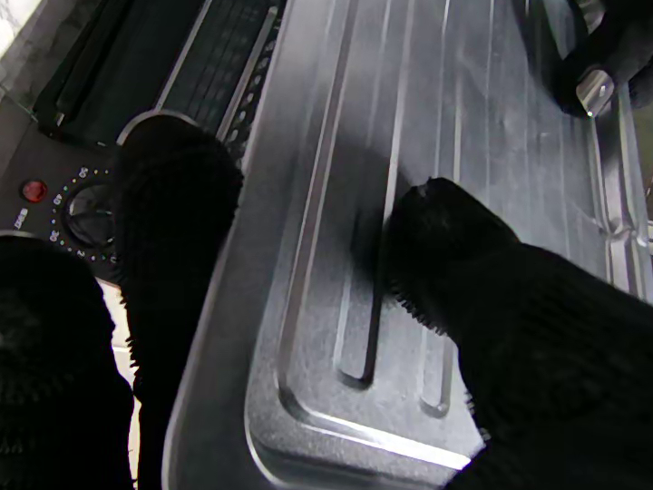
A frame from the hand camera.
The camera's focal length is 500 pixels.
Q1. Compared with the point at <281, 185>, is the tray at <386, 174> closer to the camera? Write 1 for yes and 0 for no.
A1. 0

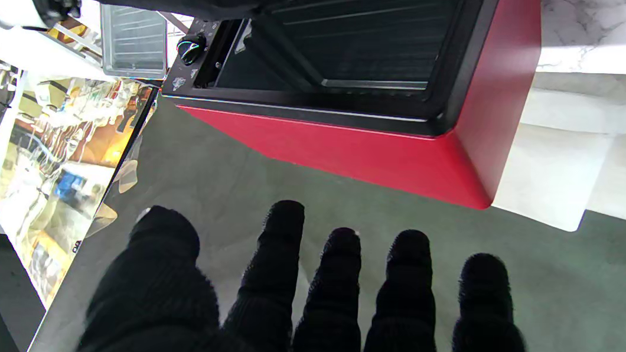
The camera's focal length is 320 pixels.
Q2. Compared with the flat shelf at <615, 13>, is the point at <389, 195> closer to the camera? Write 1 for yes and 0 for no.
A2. 0

